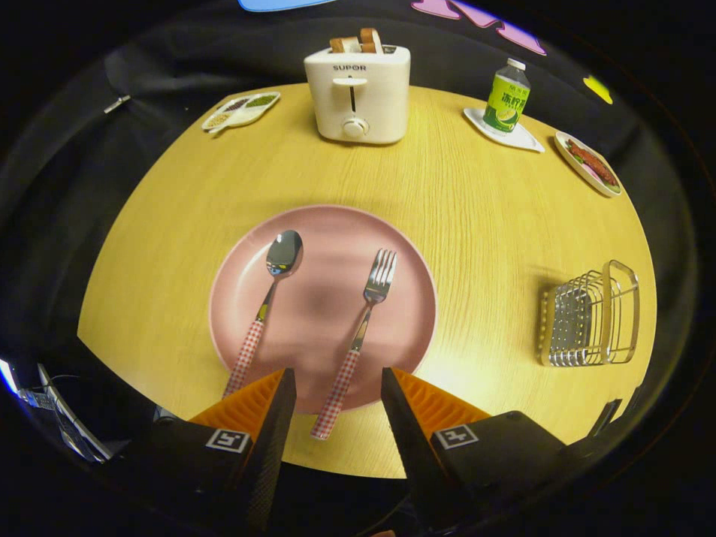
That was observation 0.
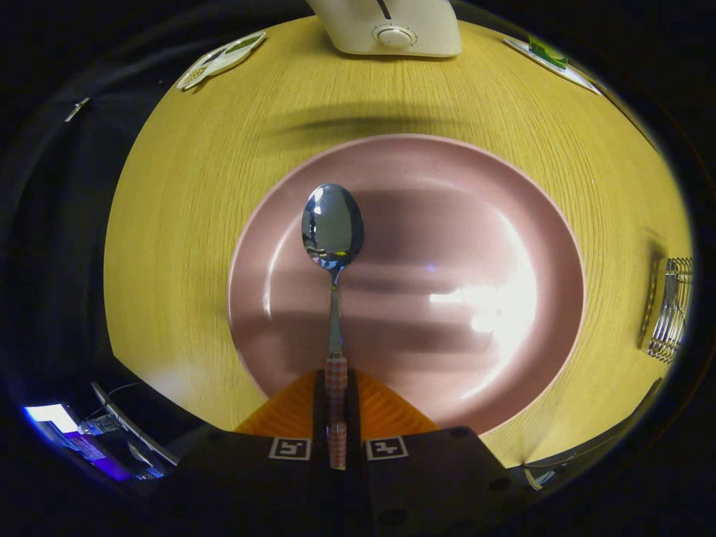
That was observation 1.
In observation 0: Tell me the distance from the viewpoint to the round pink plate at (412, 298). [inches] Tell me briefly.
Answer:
Approximately 8.9 inches.
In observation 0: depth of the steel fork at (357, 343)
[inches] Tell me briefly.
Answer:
Maybe 8.4 inches.
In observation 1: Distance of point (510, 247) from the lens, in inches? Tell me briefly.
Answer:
Around 5.2 inches.
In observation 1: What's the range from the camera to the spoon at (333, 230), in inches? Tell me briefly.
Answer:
I'd estimate 5.8 inches.
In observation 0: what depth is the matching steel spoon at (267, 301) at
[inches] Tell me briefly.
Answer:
It's about 9.1 inches away.
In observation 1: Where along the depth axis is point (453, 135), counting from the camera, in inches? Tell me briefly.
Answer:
5.8 inches.
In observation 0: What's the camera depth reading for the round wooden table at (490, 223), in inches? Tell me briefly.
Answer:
Somewhere near 10.4 inches.
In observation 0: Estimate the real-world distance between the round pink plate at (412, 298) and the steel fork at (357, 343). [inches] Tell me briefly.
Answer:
Roughly 2.7 inches.
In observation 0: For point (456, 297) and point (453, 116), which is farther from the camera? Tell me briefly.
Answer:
My answer is point (453, 116).
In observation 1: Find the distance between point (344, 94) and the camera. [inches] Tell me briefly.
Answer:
About 6.6 inches from the camera.
